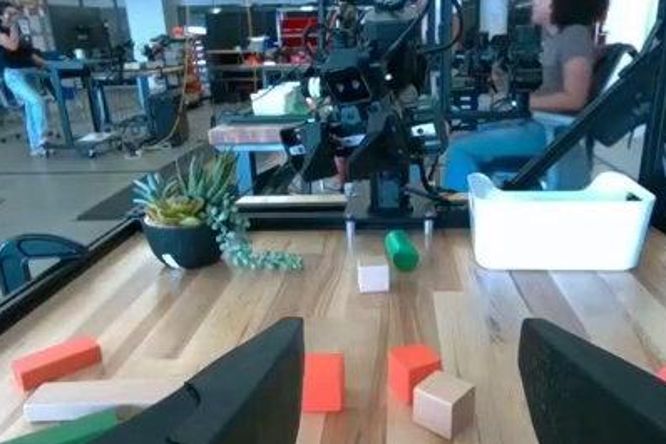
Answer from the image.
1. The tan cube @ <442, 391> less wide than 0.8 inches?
No.
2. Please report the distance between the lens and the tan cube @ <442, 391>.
36.3 centimetres.
